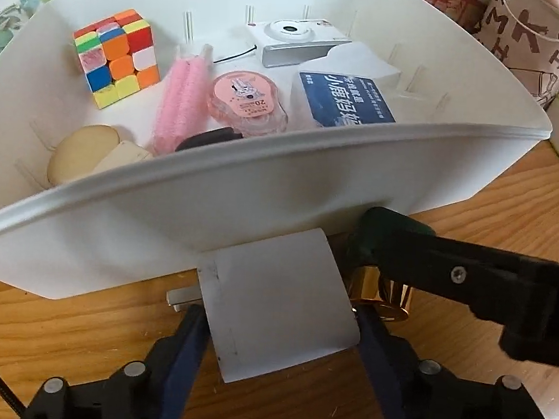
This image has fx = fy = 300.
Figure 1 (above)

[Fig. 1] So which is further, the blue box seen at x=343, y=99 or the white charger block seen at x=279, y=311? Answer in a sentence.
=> The blue box is further.
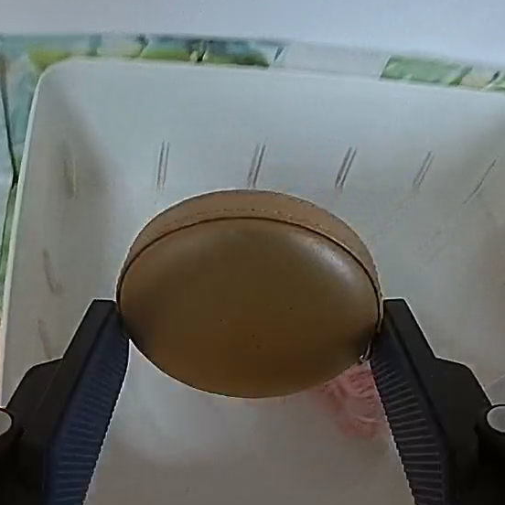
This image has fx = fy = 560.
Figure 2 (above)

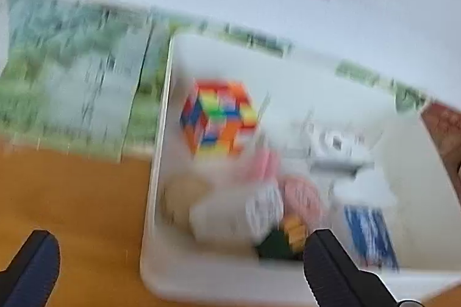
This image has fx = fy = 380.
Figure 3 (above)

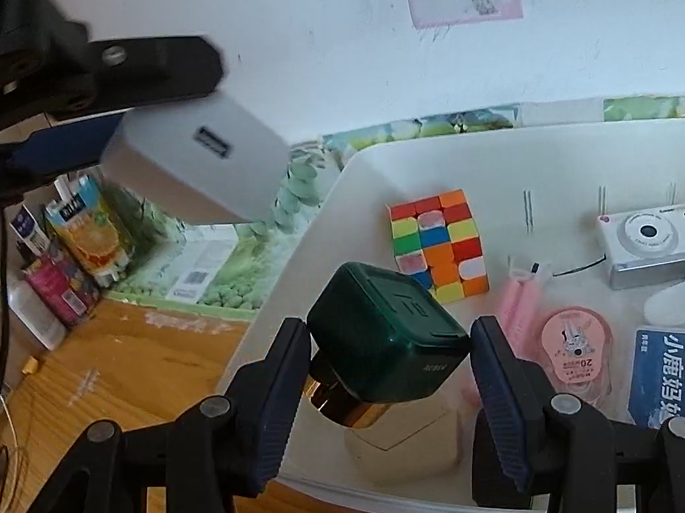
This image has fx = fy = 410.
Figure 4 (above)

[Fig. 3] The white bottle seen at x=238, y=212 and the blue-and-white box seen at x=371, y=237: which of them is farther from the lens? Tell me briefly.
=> The blue-and-white box, by depth.
